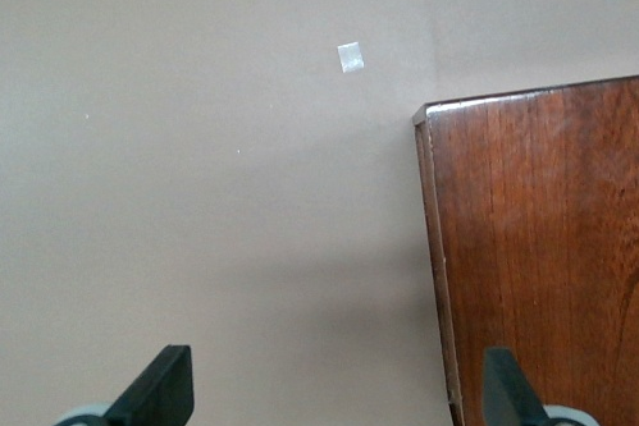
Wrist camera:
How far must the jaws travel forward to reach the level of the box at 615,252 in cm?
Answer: 18.7
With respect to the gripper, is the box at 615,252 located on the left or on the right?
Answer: right
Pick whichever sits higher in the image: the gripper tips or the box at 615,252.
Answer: the box at 615,252
